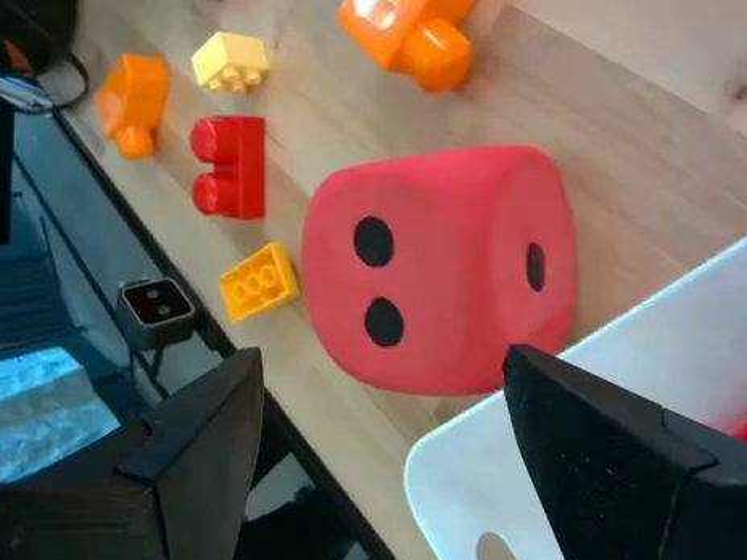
Tell me if the red die located at <438, 255> is wider than 20 cm. Reply YES or NO. NO.
